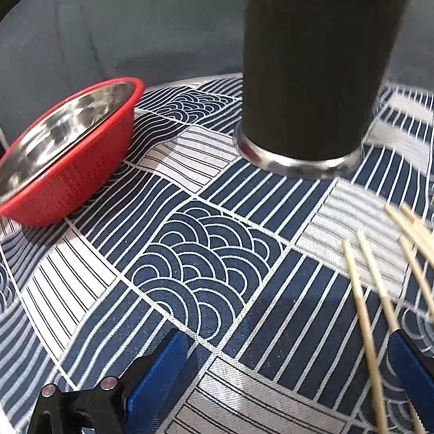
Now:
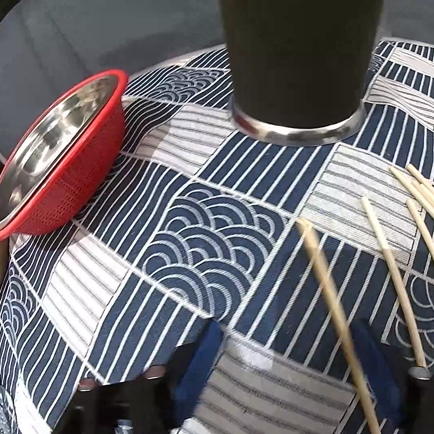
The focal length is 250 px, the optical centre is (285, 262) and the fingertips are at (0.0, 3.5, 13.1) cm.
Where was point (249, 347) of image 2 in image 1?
[237, 369]
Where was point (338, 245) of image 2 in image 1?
[332, 275]
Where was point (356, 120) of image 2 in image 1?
[355, 159]
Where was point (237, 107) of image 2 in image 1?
[243, 134]
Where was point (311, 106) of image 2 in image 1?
[315, 138]
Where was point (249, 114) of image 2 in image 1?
[254, 142]
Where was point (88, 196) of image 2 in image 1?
[85, 198]
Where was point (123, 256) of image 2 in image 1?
[113, 263]
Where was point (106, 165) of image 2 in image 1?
[109, 169]
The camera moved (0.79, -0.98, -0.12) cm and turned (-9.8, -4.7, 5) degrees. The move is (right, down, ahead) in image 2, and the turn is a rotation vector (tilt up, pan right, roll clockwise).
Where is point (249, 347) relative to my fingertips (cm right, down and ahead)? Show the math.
In image 1: (237, 369)
Lens distortion: too large to triangulate
Depth by eye: about 12.1 cm
Right of the camera: about -1.8 cm
Down from the camera: about 4.4 cm
Offset = (right, down, depth) - fingertips = (-1.8, 4.4, 12.1) - (0.0, 3.5, 13.1) = (-1.8, 0.9, -1.0) cm
Between the fingers? yes
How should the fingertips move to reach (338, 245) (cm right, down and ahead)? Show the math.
In image 1: (332, 275)
Lens distortion: small
Without the rotation = (332, 275) rotated by (9.8, 4.7, -5) degrees = (353, 227)
Shift in y = 227 - 245 = -18 px
Pixels from centre = 227 - 262 = -35 px
Depth = (focal length * move down - pixels from centre * move ahead) / shift = (250 * (-0.98) - (-35) * (-0.12)) / (-18) = (-245 - 4.2) / (-18) = -249.2 / (-18) = 13.8 cm
Right of the camera = (x - centre x) * depth / focal length = (338 - 285) * 13.8 / 250 = 2.9 cm
Down from the camera = (y - centre y) * depth / focal length = (245 - 262) * 13.8 / 250 = -0.9 cm
Offset = (right, down, depth) - fingertips = (2.9, -0.9, 13.8) - (0.0, 3.5, 13.1) = (2.9, -4.4, 0.7) cm
Between the fingers? no
